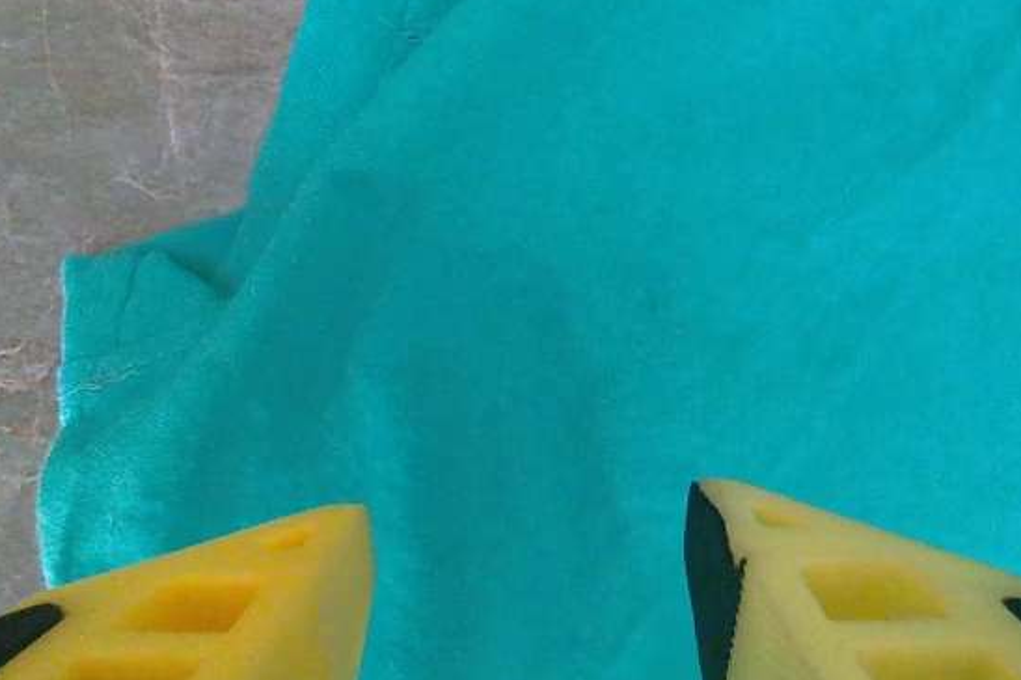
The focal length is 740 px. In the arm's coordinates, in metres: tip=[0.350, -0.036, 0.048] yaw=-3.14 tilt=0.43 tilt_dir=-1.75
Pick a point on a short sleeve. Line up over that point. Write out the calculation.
Short sleeve: at (120, 341)
Where the gripper would land: (513, 442)
Gap right in the image ≈ -0.067 m
Gap up in the image ≈ 0.019 m
Image right, in the arm's axes = (cos(yaw), sin(yaw)) = (cos(-3.14), sin(-3.14)) = (-1.000, -0.002)
Image up, in the arm's axes = (-sin(yaw), cos(yaw)) = (0.002, -1.000)
Move = gap right × image right + gap up × image up = -0.067 × (-1.000, -0.002) + 0.019 × (0.002, -1.000) = (0.067, -0.019) m
New position = tip + move = (0.350, -0.036) + (0.067, -0.019) = (0.417, -0.055) m
Distance to move = √(0.067² + (-0.019)²) = 0.070 m
Lined up to begin with (within 0.02 m)? 0.070 ≥ 0.02, so no
